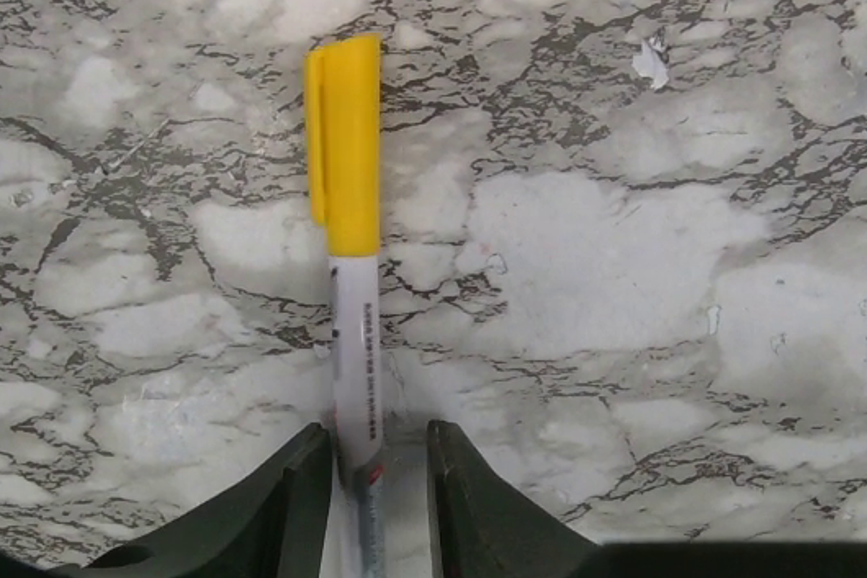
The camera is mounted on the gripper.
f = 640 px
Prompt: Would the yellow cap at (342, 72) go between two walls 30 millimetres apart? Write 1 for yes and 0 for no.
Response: 1

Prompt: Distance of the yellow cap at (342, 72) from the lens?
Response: Roughly 116 millimetres.

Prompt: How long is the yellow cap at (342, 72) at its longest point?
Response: Roughly 39 millimetres.

